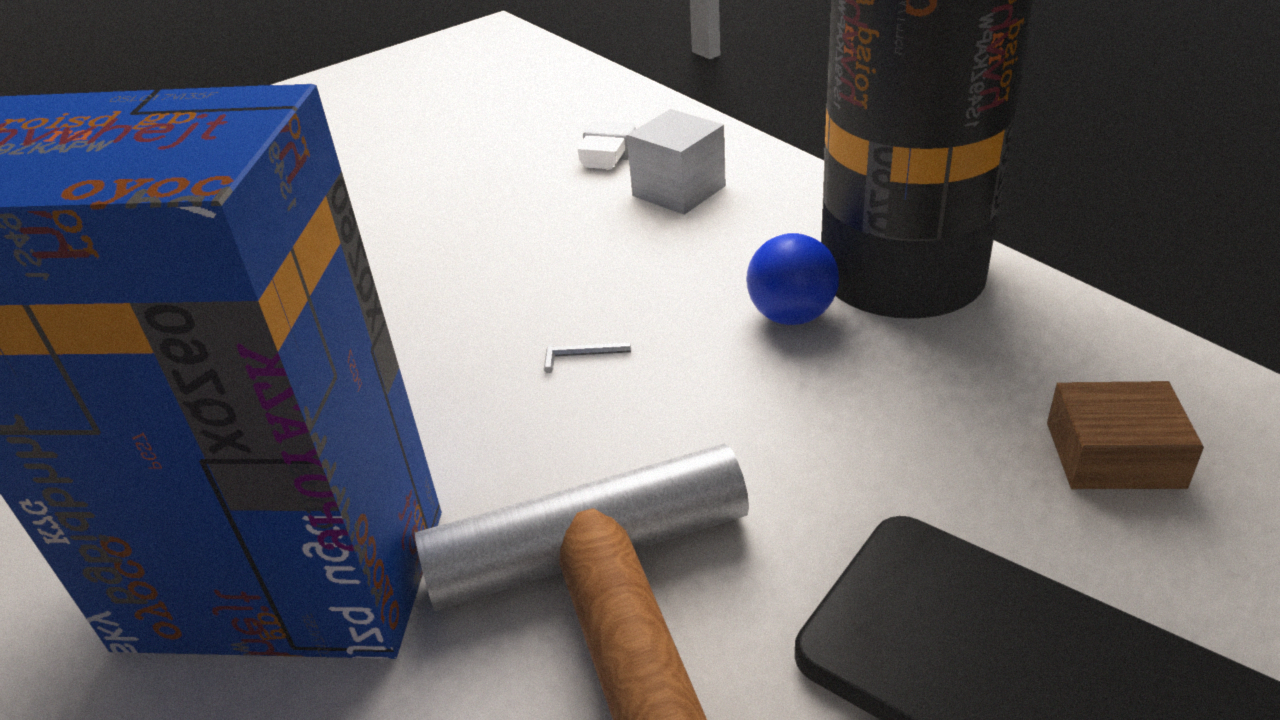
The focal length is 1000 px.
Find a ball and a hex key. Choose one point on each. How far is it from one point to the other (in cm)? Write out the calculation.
Ball: pixel (792, 278), depth ≈ 41.3 cm
Hex key: pixel (582, 351), depth ≈ 43.3 cm
Gap across the image ≈ 9.3 cm
Depth gap = 43.3 - 41.3 = 2.0 cm
Total distance = √(gap across the image² + depth gap²) = √(9.3² + 2.0²) = 9.5 cm
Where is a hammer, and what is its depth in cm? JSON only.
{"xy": [598, 566], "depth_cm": 31.0}
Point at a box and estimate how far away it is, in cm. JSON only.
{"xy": [203, 376], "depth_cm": 24.7}
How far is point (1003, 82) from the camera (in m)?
0.377
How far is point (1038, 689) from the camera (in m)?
0.285
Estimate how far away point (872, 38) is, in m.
0.370
